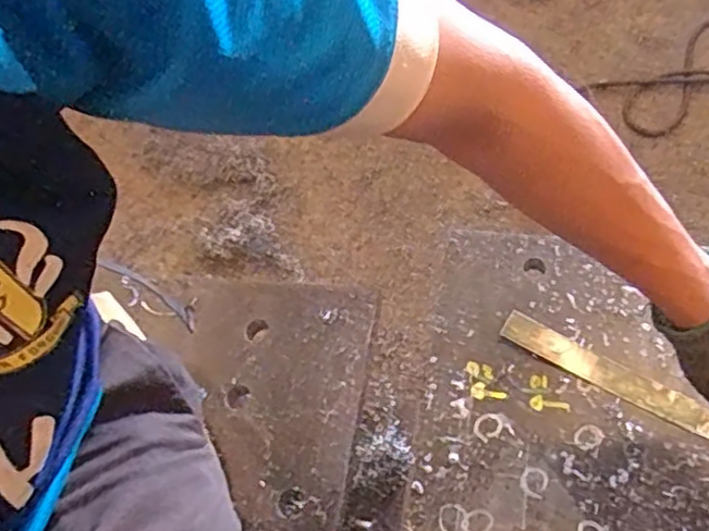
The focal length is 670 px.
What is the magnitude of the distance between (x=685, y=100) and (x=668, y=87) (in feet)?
0.204

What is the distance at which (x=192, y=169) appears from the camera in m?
1.905

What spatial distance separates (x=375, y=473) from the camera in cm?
99.0

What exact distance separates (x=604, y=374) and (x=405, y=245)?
3.462 feet

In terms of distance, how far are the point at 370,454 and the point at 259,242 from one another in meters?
0.852

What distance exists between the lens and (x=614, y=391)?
25.64 inches

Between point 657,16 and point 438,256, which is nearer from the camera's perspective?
point 438,256

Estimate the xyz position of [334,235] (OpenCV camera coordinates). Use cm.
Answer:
(-4.7, -7.8, 175.4)

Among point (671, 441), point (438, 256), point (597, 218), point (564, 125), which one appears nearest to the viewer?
point (564, 125)

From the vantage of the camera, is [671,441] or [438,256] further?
[438,256]

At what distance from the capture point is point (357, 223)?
5.769 ft

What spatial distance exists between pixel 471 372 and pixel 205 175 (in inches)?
53.69

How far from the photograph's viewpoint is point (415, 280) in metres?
1.641

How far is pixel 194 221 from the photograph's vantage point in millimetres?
1835

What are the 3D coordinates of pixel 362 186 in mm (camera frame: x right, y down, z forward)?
(23, -212, 1806)

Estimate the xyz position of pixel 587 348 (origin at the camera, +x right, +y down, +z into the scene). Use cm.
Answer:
(24.2, 8.7, 67.7)

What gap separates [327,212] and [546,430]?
1.203m

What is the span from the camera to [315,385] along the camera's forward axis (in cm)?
71.0

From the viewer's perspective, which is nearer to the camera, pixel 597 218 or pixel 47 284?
pixel 47 284

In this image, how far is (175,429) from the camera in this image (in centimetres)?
43.8

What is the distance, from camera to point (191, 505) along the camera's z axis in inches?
16.17

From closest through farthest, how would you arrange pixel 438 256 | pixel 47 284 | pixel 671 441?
pixel 47 284 → pixel 671 441 → pixel 438 256

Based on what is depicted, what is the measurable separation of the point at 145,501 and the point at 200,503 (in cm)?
3.3
